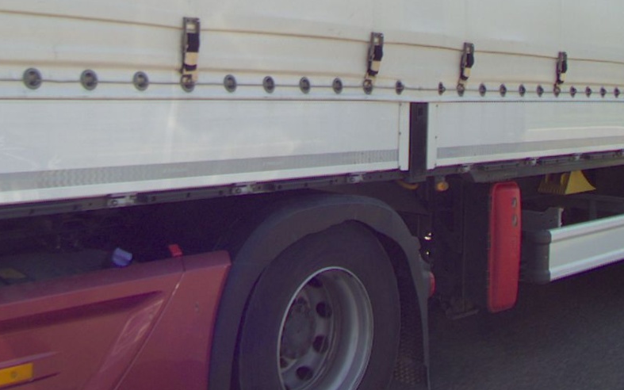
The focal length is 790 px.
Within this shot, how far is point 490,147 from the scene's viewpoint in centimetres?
407

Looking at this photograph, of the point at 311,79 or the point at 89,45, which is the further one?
the point at 311,79

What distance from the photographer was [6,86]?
2201mm

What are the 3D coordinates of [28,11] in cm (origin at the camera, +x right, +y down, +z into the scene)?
(-82, -51, 217)

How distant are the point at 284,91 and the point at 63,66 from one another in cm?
98

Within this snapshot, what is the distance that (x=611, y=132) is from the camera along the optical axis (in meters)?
5.12

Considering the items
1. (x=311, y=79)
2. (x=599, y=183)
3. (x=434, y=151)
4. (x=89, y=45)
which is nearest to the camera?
(x=89, y=45)

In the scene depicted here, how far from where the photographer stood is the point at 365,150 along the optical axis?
10.7 ft

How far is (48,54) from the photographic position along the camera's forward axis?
2258 mm

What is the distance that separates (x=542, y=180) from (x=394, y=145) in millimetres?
2481

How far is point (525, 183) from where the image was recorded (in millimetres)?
5612

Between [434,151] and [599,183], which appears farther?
[599,183]

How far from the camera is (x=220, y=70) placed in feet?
9.22

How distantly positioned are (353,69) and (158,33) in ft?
3.36

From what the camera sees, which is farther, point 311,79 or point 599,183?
point 599,183

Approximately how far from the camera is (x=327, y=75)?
3.23 m

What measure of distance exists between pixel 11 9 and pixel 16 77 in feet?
0.63

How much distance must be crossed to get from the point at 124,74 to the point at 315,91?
2.97ft

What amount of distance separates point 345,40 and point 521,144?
1458 millimetres

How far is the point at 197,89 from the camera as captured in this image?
8.97 feet

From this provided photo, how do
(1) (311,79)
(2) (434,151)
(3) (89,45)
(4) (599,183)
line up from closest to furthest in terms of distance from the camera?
(3) (89,45)
(1) (311,79)
(2) (434,151)
(4) (599,183)

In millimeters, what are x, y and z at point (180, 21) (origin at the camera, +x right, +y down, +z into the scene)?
(-448, -565, 2591)

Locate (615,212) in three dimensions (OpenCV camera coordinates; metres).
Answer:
(2.17, 0.09, 6.08)
